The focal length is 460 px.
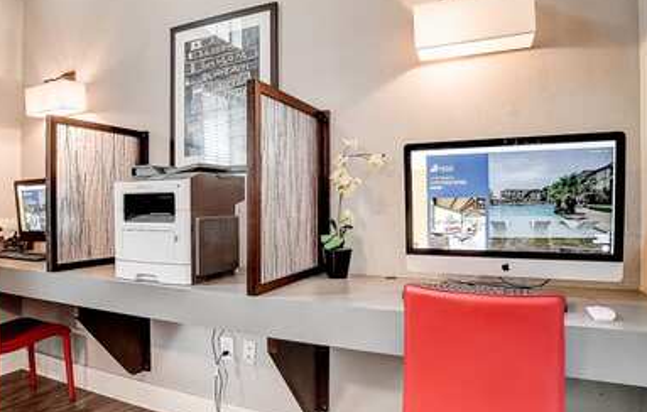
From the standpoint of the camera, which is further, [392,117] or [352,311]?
[392,117]

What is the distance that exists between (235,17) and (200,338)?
1.67 meters

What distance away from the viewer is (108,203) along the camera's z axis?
7.67 ft

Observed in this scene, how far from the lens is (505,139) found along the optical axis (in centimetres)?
157

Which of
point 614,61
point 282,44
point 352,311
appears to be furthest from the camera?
point 282,44

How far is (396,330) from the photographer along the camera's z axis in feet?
4.56

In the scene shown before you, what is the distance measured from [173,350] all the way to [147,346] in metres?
0.18

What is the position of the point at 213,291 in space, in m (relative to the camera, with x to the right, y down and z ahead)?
(-0.41, 0.31, 1.64)

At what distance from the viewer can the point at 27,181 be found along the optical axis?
2690mm

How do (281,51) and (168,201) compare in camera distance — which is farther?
(281,51)

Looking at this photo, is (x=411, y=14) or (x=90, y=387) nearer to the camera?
(x=411, y=14)

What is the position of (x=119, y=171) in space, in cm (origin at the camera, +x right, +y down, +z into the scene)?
(-114, -19, 240)

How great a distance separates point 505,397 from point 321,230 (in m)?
1.07

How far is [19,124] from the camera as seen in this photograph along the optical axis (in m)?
3.04

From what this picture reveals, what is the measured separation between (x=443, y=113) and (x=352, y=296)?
2.79ft

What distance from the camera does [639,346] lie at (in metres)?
1.20

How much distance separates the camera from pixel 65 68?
114 inches

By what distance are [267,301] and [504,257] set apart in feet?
2.59

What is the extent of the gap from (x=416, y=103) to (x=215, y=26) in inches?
45.2

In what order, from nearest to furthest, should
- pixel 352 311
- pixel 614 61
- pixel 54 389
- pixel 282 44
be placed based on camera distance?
pixel 352 311 → pixel 614 61 → pixel 282 44 → pixel 54 389

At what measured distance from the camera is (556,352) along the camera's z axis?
109 cm

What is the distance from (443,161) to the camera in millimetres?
1646

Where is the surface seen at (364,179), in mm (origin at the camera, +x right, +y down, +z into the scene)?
(164, -116, 2052)
